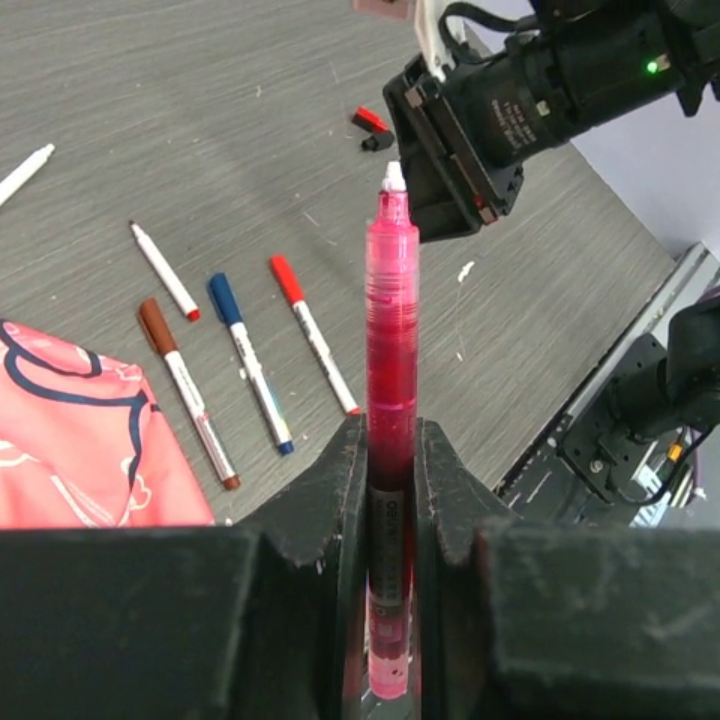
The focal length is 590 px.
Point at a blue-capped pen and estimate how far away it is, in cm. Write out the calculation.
Pixel: (219, 288)
Opposite edges: (214, 276), (290, 451)
Span in the image = √((290 − 214)² + (451 − 276)²) = 191 px
True span ≈ 13.8 cm
Distance from the camera = focal length × true span ÷ span in the image = 590 × 13.8 ÷ 191 = 42.6 cm
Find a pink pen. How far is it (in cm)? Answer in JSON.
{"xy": [392, 236], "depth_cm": 9.9}
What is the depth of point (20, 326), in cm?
35.5
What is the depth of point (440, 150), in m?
0.335
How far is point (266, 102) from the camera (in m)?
0.526
